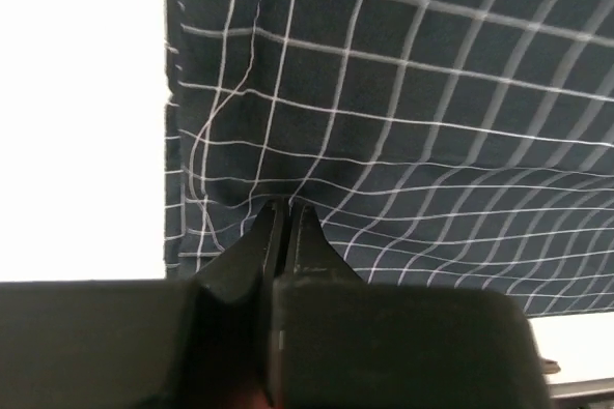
Could you estimate how far the cloth at <421, 75> is from the fingertips of the gripper? Tell me briefly. -> Something like 6.7 cm.
